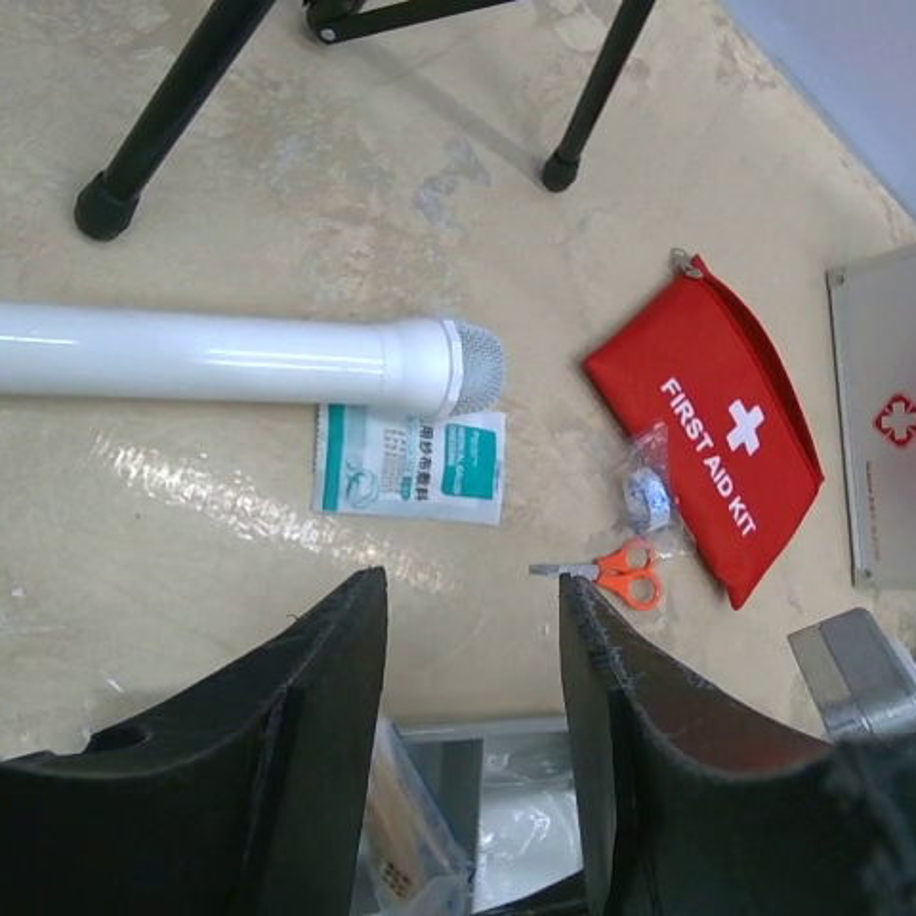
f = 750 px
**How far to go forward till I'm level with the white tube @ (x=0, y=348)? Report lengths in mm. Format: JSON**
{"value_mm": 110}

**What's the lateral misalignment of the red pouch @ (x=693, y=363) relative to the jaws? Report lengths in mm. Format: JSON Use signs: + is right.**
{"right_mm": 118}

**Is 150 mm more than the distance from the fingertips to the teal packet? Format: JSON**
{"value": false}

